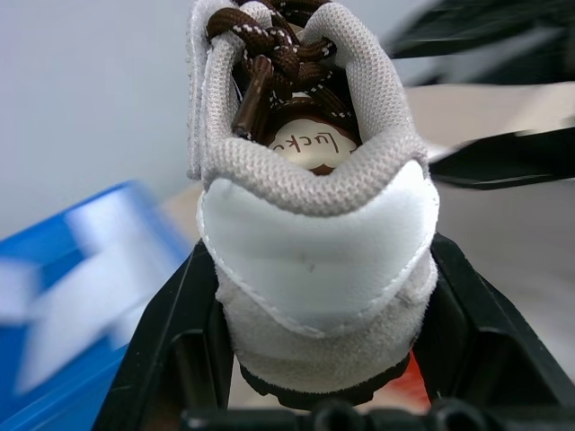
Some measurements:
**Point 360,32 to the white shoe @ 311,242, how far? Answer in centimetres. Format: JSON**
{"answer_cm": 4.9}

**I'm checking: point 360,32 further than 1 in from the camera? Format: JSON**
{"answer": true}

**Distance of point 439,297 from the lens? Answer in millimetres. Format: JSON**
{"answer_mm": 66}

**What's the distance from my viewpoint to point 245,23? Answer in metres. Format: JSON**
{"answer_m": 0.074}

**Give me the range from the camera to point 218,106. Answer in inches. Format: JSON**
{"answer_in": 2.7}

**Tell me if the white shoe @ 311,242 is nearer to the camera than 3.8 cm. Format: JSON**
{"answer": false}

